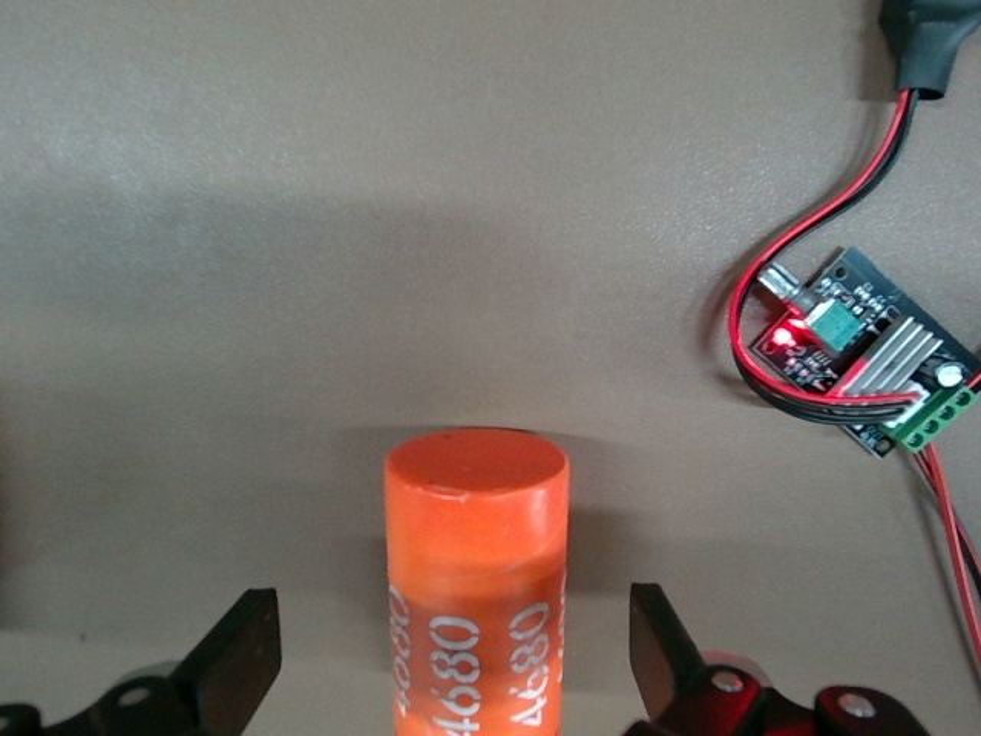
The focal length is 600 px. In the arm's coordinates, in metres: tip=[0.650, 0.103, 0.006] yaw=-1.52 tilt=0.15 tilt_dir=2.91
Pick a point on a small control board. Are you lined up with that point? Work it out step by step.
Small control board: at (859, 345)
Spot straight below the gripper: (458, 599)
Gap right in the image ≈ 0.108 m
Gap up in the image ≈ 0.069 m
Image right, in the arm's axes = (cos(yaw), sin(yaw)) = (cos(-1.52), sin(-1.52)) = (0.051, -0.999)
Image up, in the arm's axes = (-sin(yaw), cos(yaw)) = (0.999, 0.051)
Move = gap right × image right + gap up × image up = 0.108 × (0.051, -0.999) + 0.069 × (0.999, 0.051) = (0.074, -0.104) m
New position = tip + move = (0.650, 0.103) + (0.074, -0.104) = (0.724, -0.001) m
Distance to move = √(0.074² + (-0.104)²) = 0.128 m
Lined up (within 0.02 m)? 0.128 ≥ 0.02, so no
